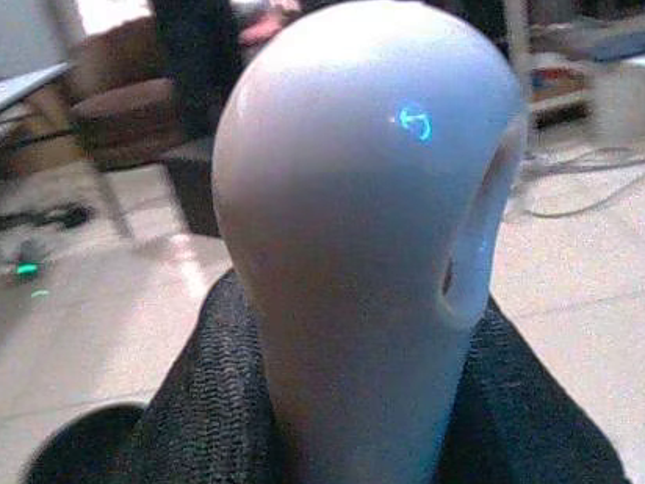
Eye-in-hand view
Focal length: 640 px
Prompt: Checking: how far is point 299,32 from my camera right now in centimeters?
Response: 6.5 centimetres.

Prompt: Estimate how far from the lens point 43,481 is. I need it in centimeters.
Response: 92.6 centimetres.

Prompt: At what distance from the camera does point 470,35 appear in centimeters?
Response: 6.7 centimetres.

